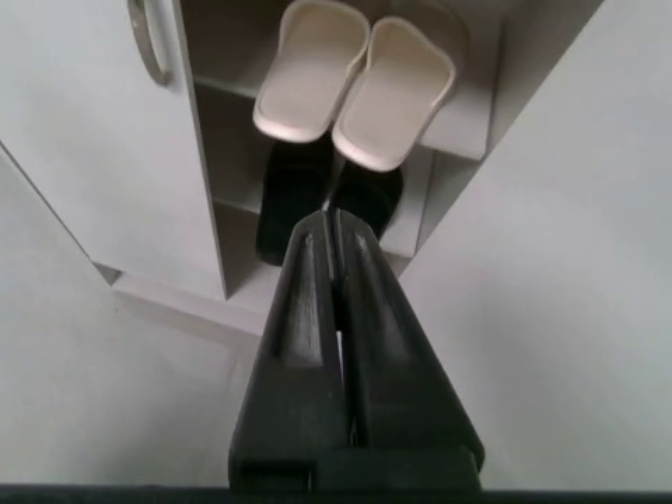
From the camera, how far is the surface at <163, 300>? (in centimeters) 90.4 centimeters, roughly.
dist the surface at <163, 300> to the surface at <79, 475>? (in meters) Estimated: 0.339 meters.
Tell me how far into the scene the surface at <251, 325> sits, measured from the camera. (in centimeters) Approximately 90.8 centimeters.
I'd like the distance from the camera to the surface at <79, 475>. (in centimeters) I'd say 76.1 centimeters.
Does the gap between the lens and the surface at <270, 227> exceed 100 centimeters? no
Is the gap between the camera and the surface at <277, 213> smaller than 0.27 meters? no
